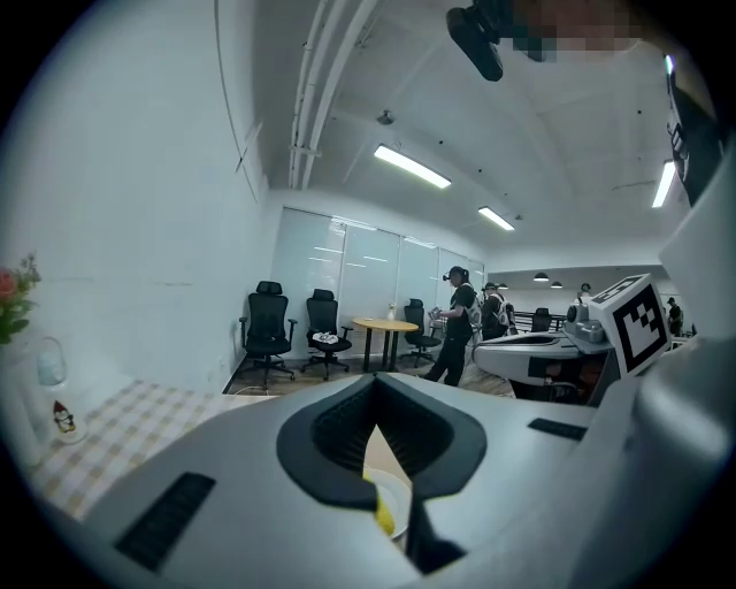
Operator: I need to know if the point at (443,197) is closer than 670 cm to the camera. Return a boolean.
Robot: true
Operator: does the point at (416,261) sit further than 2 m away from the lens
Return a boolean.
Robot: true
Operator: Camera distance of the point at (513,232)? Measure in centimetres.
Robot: 388.1 cm or so.
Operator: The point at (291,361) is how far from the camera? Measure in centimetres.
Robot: I'd estimate 231.4 cm.
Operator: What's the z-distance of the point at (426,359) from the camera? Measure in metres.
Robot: Its depth is about 2.902 m.
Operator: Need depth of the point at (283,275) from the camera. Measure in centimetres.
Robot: Around 239.3 cm.
